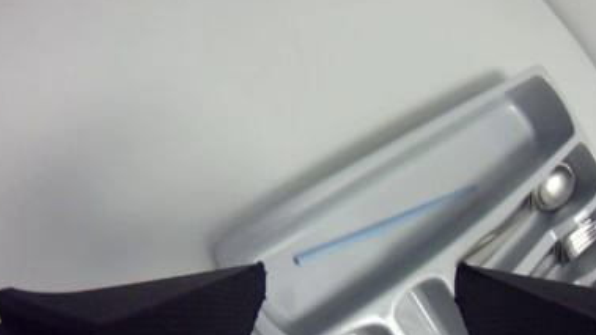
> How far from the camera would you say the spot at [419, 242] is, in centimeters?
26.8 centimetres
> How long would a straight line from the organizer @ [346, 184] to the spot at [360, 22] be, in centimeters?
19.3 centimetres
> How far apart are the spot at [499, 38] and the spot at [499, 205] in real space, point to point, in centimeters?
26.4 centimetres
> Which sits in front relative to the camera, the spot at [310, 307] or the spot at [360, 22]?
the spot at [310, 307]
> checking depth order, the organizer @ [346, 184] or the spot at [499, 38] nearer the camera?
the organizer @ [346, 184]
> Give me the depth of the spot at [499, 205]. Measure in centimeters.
23.9 centimetres
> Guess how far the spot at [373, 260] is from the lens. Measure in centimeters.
25.9 centimetres
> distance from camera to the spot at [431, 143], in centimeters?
29.8 centimetres
